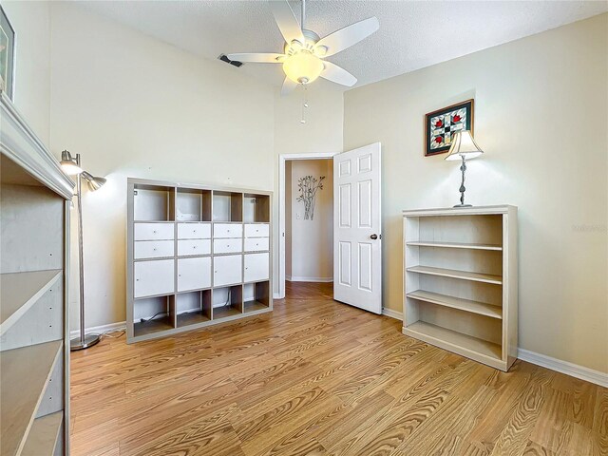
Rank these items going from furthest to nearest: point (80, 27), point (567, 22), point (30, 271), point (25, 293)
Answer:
point (80, 27)
point (567, 22)
point (30, 271)
point (25, 293)

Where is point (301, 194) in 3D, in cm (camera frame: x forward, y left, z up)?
(504, 5, 64)

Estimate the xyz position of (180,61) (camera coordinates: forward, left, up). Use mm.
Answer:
(2857, 1323, 1792)

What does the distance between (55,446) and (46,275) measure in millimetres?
579

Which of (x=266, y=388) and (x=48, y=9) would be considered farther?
(x=48, y=9)

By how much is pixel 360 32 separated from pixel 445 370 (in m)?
2.34

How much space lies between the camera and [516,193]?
217cm

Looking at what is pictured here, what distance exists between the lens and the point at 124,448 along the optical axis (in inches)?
48.1

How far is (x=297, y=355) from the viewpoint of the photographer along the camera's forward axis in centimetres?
207

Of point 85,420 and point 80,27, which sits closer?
point 85,420

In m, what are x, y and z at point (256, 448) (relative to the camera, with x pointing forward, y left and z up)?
(1.24, 0.22, -1.03)

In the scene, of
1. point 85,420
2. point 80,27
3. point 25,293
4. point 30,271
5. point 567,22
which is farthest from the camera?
point 80,27

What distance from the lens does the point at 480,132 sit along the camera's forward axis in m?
2.37

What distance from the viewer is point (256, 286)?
130 inches

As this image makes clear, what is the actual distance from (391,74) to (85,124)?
3.07m

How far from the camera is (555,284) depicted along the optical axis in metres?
2.01

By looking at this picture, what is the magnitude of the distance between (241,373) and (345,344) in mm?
899

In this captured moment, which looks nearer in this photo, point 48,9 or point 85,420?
point 85,420

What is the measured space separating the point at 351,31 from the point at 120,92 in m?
2.22

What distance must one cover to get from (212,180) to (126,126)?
934 millimetres

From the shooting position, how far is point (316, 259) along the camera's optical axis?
16.3ft

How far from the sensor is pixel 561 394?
5.46ft

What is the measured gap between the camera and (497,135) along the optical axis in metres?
2.28
